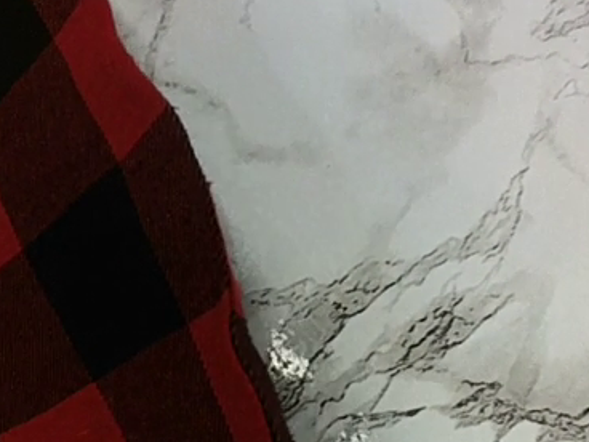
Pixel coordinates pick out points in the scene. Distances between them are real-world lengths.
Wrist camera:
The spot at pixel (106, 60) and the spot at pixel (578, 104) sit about 15.6 cm from each other.
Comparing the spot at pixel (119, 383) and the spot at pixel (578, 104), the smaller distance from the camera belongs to the spot at pixel (119, 383).
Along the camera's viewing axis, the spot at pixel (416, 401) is 14.7 cm out.
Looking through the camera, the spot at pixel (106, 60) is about 15.2 cm away.
